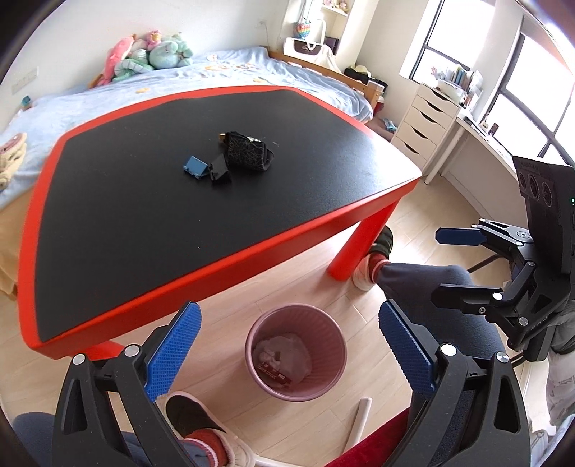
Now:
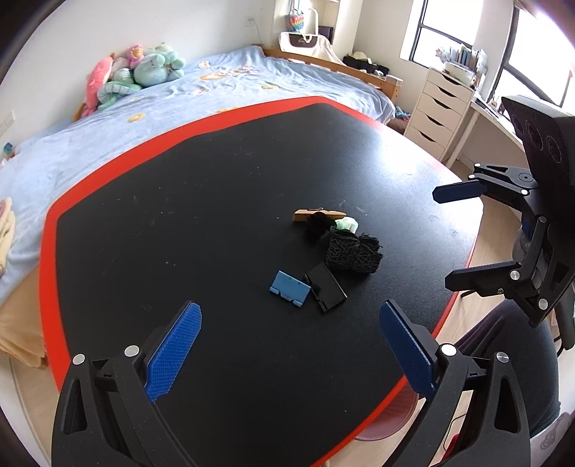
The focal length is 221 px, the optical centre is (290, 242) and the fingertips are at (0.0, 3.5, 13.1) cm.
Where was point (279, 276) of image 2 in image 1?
[191, 159]
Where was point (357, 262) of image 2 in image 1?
[246, 156]
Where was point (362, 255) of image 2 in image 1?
[250, 151]
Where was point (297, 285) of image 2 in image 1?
[199, 164]
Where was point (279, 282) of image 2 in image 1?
[190, 163]
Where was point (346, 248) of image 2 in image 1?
[237, 143]
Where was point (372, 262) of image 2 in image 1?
[256, 154]
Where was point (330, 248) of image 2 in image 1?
[228, 145]
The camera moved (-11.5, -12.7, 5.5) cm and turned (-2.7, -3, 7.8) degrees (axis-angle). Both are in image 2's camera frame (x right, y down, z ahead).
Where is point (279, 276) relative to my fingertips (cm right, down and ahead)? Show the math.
Match in image 1: (191, 159)
Lens distortion: too large to triangulate
Depth by eye ≈ 18.9 cm
Right of the camera = (x − centre x) × depth ÷ focal length = (279 − 290) × 18.9 ÷ 221 = -0.9 cm
Down from the camera = (y − centre y) × depth ÷ focal length = (276 − 242) × 18.9 ÷ 221 = 2.9 cm
From the fingertips = (right, down, depth) − fingertips = (-0.9, 2.9, 18.9) − (0.0, 3.5, 13.1) = (-0.9, -0.6, 5.8) cm
Would closing now pinch that exact spot? no
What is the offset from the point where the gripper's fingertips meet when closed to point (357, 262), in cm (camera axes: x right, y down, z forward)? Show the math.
Match in image 1: (246, 156)
Lens distortion: small
Without the rotation = (246, 156) rotated by (2.7, 3, -7.8) degrees = (245, 151)
Parallax in x = 245 − 357 = -112 px
Pixels from centre = 245 − 290 = -45 px
Depth = (focal length × move right − pixels from centre × move ahead) ÷ parallax = (221 × (-11.5) − (-45) × 5.5) ÷ (-112) = (-2541.5 − (-247.5)) ÷ (-112) = -2294 ÷ (-112) = 20.5 cm
Right of the camera ≈ 6.4 cm
Down from the camera ≈ 1.9 cm
From the fingertips = (right, down, depth) − fingertips = (6.4, 1.9, 20.5) − (0.0, 3.5, 13.1) = (6.4, -1.6, 7.4) cm
Would closing now pinch that exact spot? no
